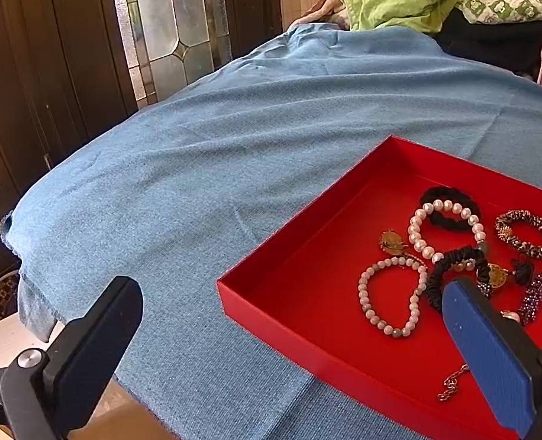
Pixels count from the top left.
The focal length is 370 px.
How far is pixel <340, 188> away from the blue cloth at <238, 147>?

roughly 15.1 cm

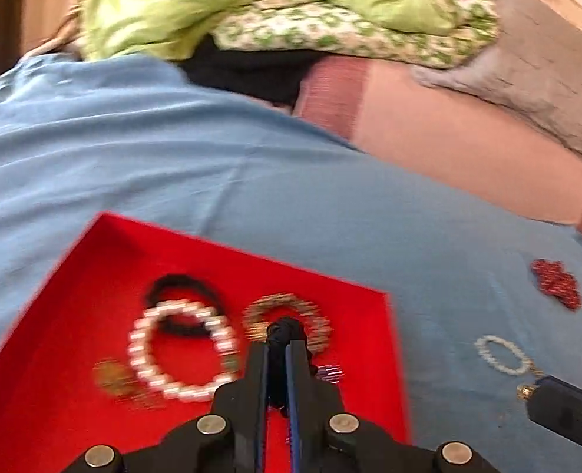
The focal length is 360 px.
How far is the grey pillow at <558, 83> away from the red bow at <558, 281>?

roughly 49.8 cm

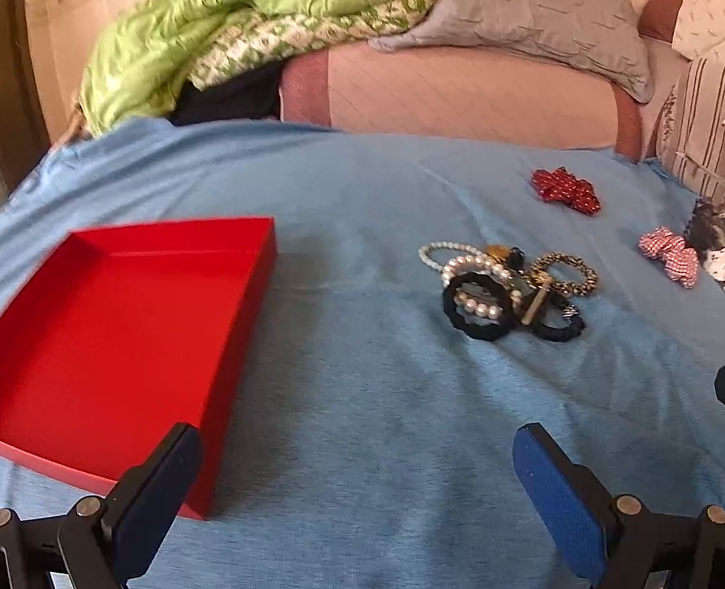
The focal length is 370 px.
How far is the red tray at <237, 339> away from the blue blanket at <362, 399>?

roughly 8.2 cm

